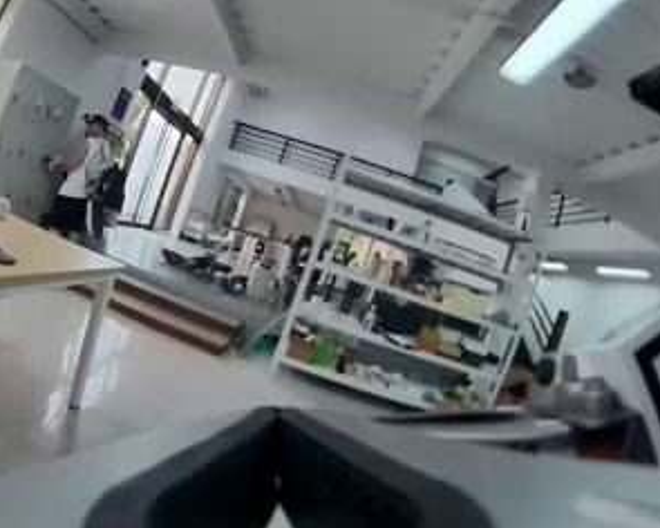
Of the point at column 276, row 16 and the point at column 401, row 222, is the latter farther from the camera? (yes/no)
yes
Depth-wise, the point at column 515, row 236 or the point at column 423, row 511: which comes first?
the point at column 423, row 511
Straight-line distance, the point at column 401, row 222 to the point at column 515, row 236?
around 3.4 feet
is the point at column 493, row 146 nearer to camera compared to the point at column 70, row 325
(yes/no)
no
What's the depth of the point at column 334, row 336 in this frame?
around 9.7 feet
